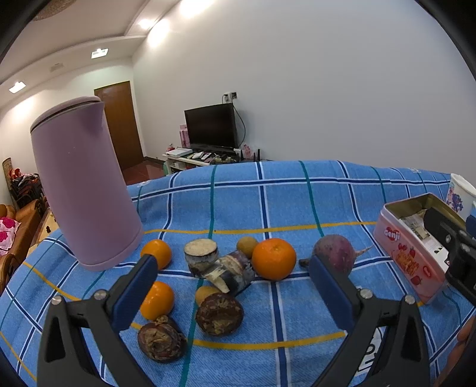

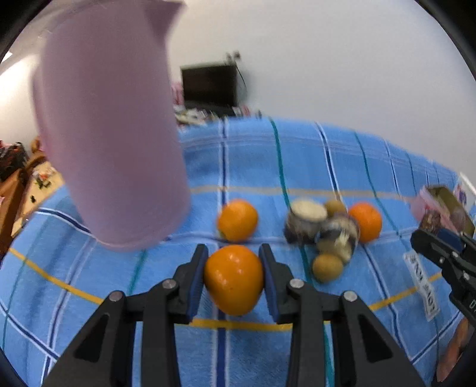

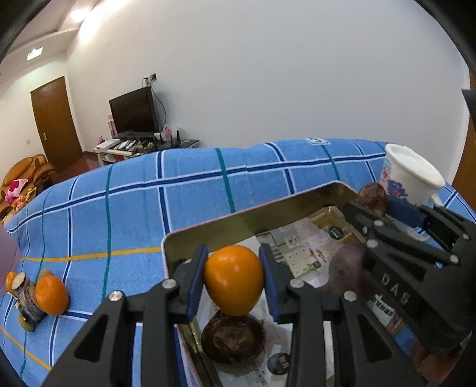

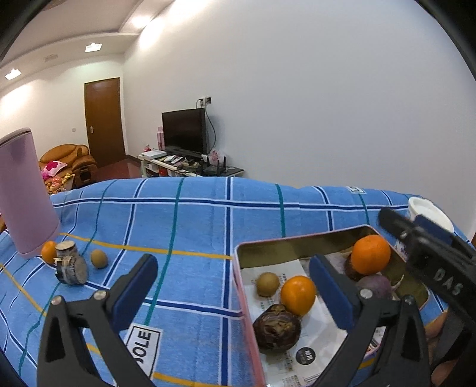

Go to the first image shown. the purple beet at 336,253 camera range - 14.8cm
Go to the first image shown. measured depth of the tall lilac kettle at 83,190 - 16.7cm
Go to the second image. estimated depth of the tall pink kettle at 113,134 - 10.0cm
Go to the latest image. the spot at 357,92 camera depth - 74.1cm
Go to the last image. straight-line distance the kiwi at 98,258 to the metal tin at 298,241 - 25.9cm
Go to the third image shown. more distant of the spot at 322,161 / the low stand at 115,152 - the low stand at 115,152
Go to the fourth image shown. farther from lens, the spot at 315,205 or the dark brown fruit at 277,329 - the spot at 315,205
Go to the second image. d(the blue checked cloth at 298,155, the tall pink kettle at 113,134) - 22.7cm
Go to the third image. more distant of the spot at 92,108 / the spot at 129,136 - the spot at 92,108
